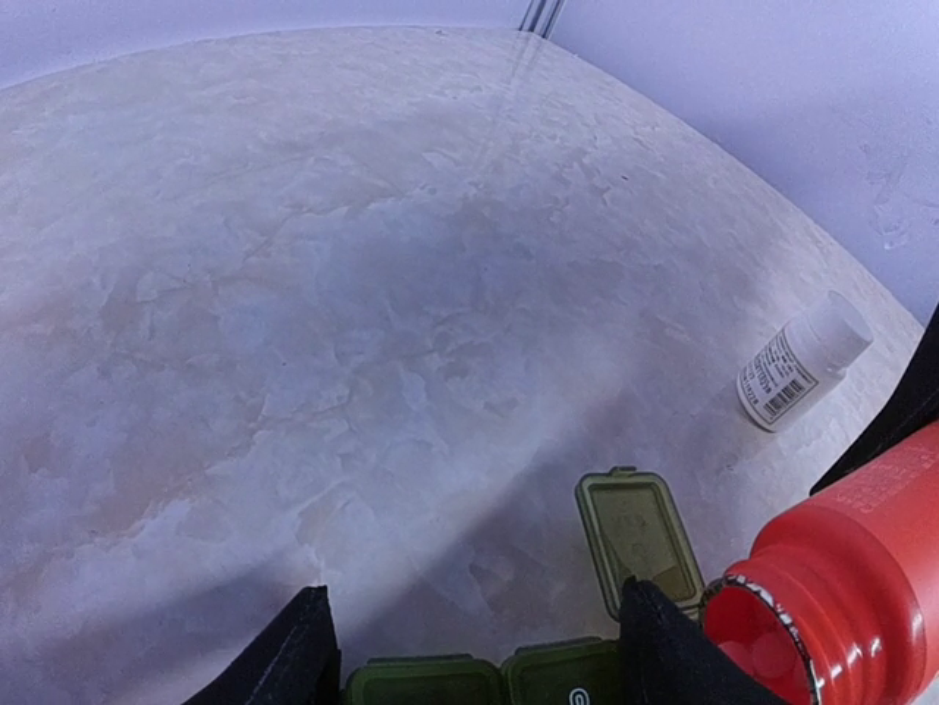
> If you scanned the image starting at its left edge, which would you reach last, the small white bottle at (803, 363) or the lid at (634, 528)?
the small white bottle
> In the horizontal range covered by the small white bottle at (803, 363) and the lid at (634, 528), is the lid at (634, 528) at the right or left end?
left
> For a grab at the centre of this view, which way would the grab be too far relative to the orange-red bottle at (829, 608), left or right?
left
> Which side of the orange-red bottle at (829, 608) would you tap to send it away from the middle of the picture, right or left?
left
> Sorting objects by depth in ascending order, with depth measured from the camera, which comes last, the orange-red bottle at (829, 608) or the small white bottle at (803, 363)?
the small white bottle
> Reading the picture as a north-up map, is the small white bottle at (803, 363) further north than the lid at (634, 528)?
yes
